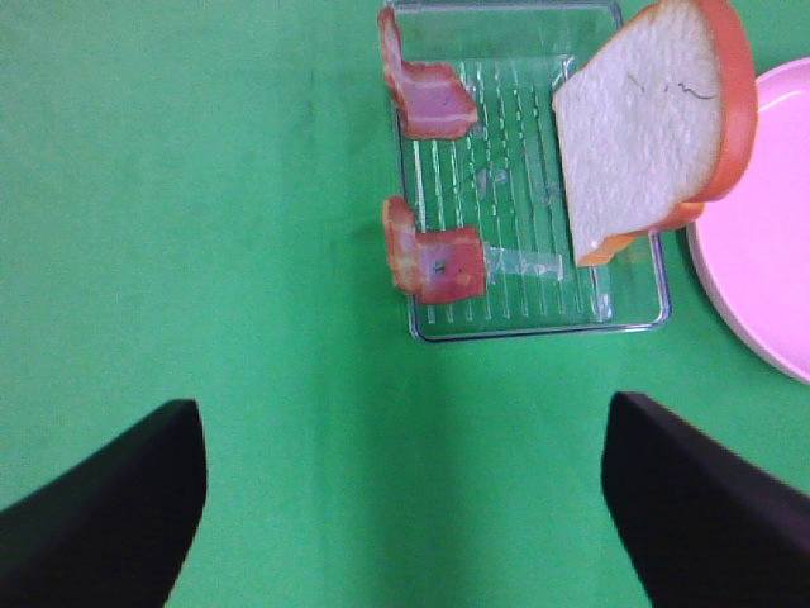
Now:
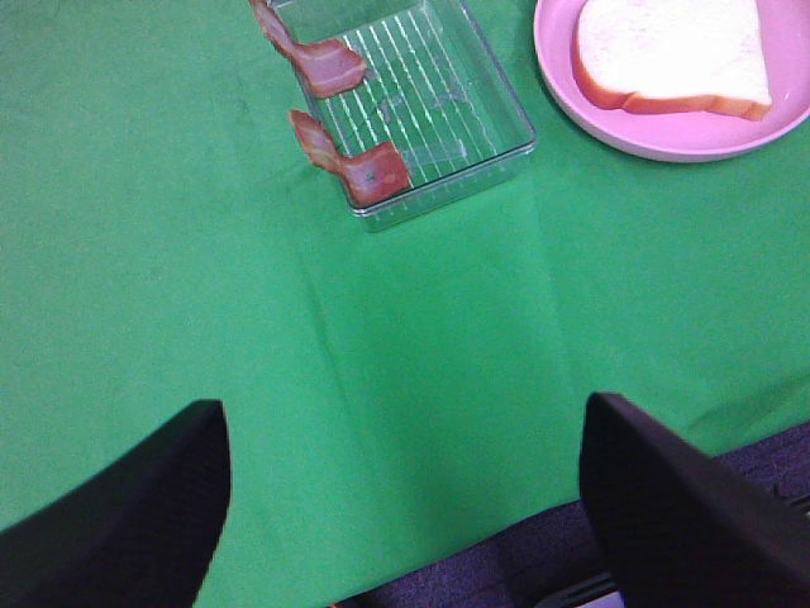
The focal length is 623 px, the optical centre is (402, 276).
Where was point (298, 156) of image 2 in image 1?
[357, 206]
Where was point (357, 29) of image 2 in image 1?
[478, 62]
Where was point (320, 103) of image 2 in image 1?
[407, 144]
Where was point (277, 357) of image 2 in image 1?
[257, 466]
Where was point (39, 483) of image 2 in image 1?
out of view
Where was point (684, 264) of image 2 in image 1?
hidden
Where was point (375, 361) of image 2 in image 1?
[375, 510]
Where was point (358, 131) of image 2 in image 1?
[442, 197]
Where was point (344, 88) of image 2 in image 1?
[442, 136]
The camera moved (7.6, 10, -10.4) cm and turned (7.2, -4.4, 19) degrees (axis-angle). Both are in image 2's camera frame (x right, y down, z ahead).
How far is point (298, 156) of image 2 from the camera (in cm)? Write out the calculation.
Same point in image 1: (357, 206)
Lens distortion: small
Corrected for the turn = (357, 206) rotated by (-7.2, 4.4, -19) degrees = (397, 294)
Parallax in y = 294 - 156 = 138 px
Pixels from centre = 294 - 276 = 18 px
Depth = (focal length * move down - pixels from centre * move ahead) / parallax = (623 * 10 - 18 * (-10.4)) / 138 = (6230 - (-187.2)) / 138 = 6417.2 / 138 = 46.5 cm
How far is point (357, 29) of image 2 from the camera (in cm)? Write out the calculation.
Same point in image 1: (478, 62)
Lens distortion: small
Corrected for the turn = (478, 62) rotated by (-7.2, 4.4, -19) degrees = (463, 123)
Parallax in x = 463 - 357 = 106 px
Pixels from centre = 463 - 402 = 61 px
Depth = (focal length * move right - pixels from centre * move ahead) / parallax = (623 * 7.6 - 61 * (-10.4)) / 106 = (4734.8 - (-634.4)) / 106 = 5369.2 / 106 = 50.7 cm
